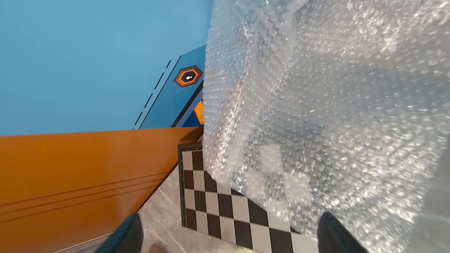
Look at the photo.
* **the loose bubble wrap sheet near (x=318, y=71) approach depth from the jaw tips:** 25 cm
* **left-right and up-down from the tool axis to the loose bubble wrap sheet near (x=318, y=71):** 12 cm right, 3 cm down
